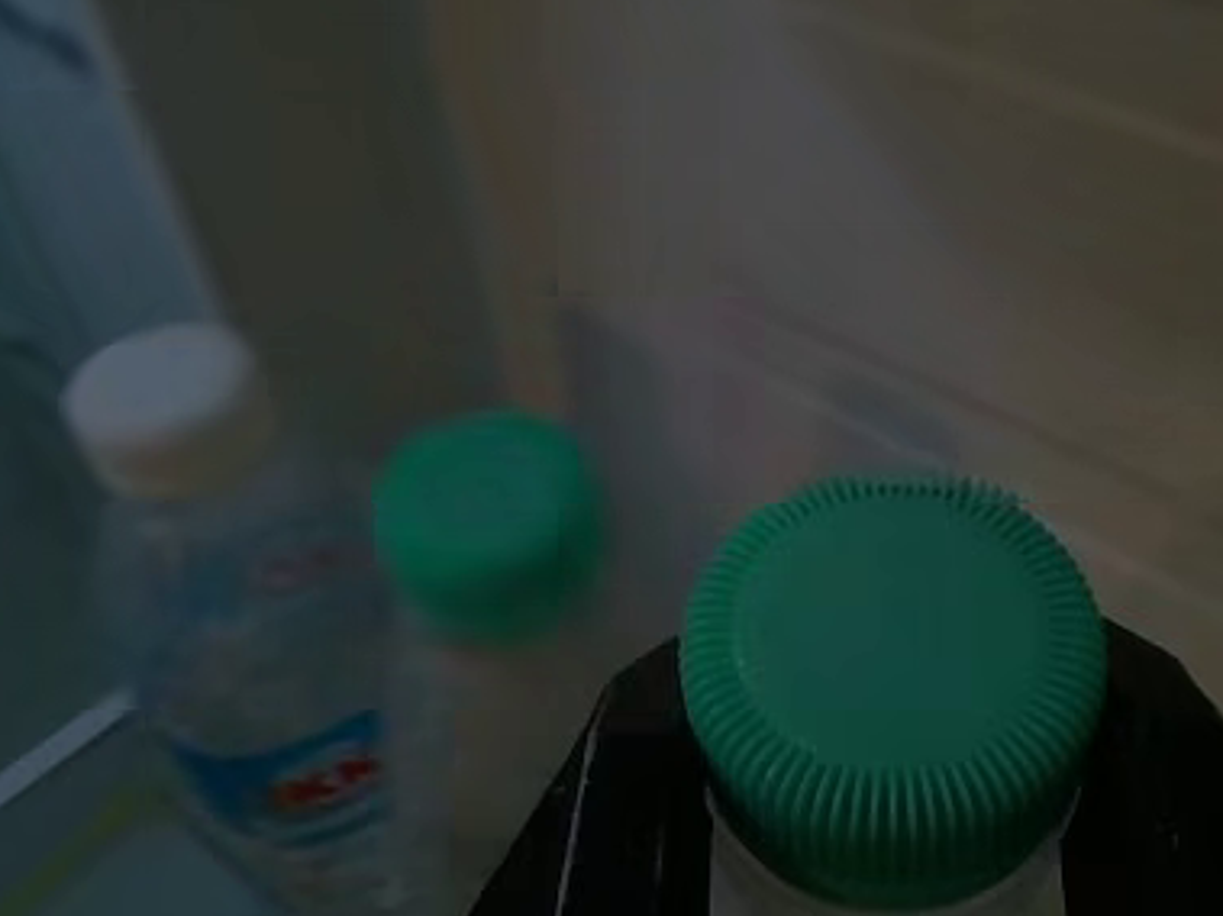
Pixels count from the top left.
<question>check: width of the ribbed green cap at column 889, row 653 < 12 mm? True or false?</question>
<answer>False</answer>
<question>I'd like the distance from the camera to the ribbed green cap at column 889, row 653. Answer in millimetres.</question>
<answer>Roughly 86 mm</answer>
